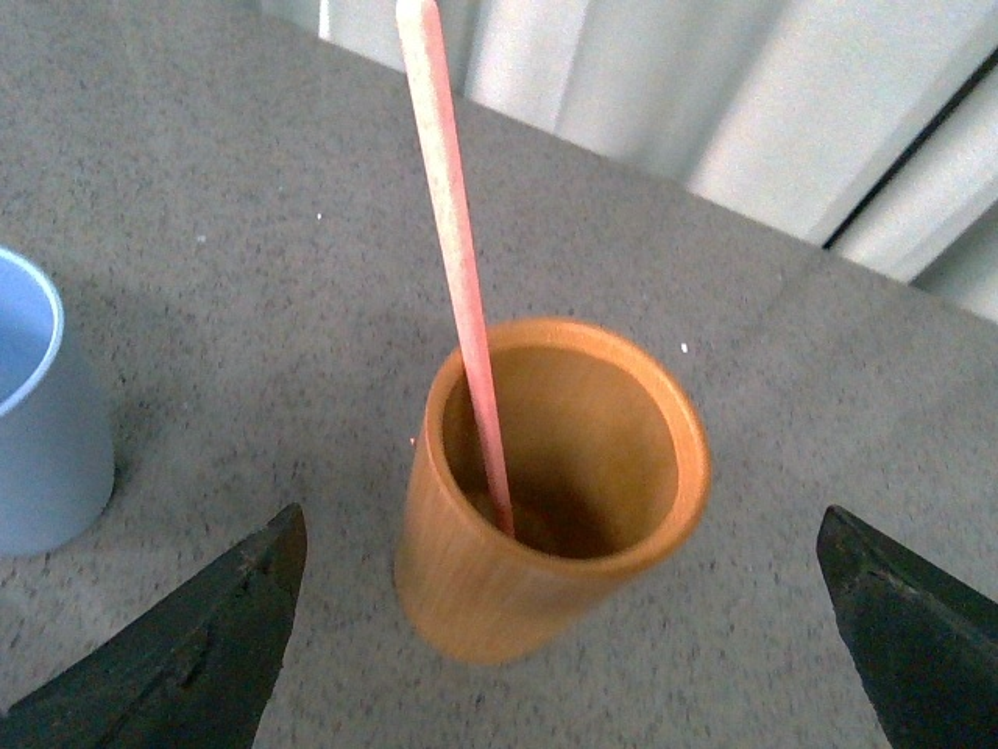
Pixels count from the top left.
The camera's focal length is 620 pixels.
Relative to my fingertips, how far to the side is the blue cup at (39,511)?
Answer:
0.159 m left
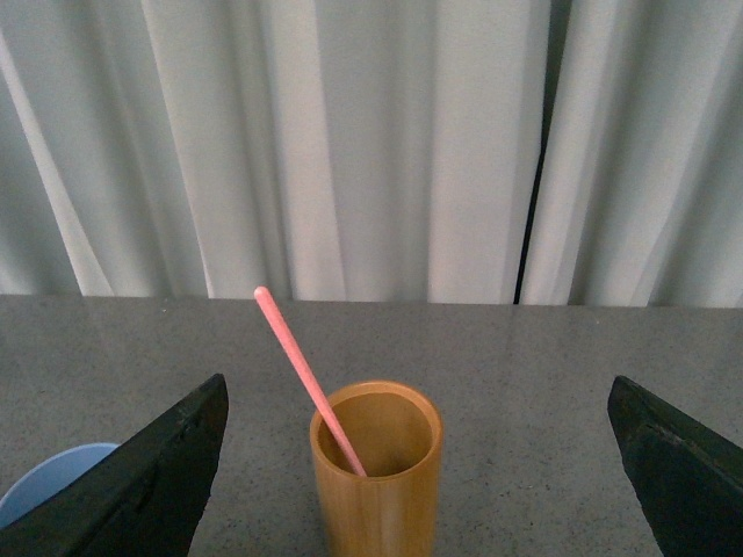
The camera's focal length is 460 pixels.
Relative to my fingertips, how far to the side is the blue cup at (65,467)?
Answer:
0.199 m left
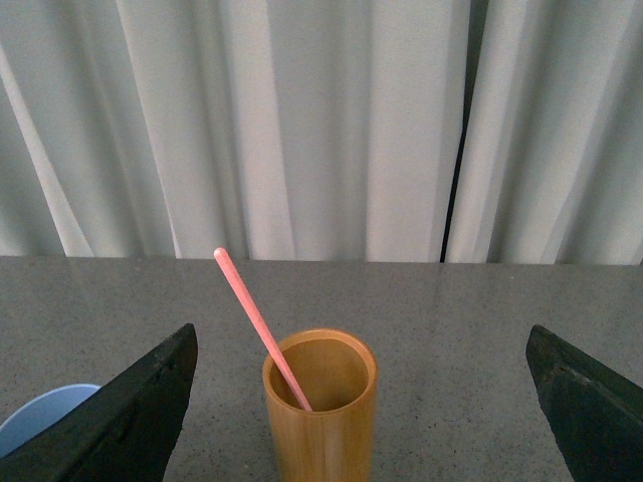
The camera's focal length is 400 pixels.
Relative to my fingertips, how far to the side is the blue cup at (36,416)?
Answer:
0.208 m left
